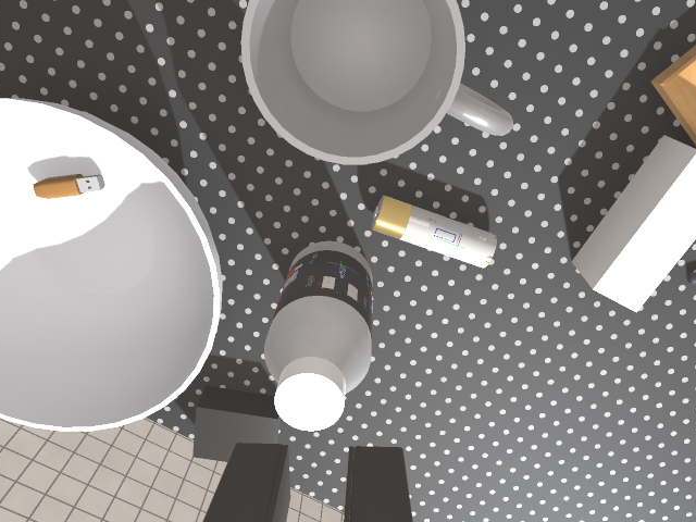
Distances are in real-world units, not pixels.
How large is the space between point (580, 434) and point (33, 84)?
40.5 centimetres

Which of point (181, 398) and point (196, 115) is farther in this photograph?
point (181, 398)

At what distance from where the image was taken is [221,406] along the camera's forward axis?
0.389m

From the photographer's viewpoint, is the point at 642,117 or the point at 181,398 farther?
the point at 181,398

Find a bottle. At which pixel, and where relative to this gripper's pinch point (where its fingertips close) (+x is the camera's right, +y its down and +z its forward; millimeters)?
(321, 334), offset (-7, -8, 156)

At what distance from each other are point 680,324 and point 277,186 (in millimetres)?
266

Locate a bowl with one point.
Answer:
(52, 270)

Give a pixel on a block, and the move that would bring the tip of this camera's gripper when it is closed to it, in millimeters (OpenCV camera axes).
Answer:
(655,222), offset (166, -61, 191)

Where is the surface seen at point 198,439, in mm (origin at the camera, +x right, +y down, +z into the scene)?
(-98, 118, 395)

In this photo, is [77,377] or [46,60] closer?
[46,60]

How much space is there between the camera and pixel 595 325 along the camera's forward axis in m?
0.375

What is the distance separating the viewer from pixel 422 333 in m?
0.383

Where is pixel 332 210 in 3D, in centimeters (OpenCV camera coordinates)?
(-0.9, -3.0, 35.3)

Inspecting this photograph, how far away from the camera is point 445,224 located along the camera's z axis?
336 mm

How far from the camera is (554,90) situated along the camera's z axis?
1.051 feet

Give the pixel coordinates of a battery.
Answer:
[434,232]

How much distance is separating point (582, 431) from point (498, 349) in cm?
9.1

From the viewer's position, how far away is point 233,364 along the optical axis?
39.9 cm

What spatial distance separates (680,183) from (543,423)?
0.622ft

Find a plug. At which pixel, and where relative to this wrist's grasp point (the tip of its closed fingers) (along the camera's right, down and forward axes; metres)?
(67, 186), offset (-0.150, -0.082, 0.221)

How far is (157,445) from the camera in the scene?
783mm

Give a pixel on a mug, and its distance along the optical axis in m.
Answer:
(360, 75), 0.319 m

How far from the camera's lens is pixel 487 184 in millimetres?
343
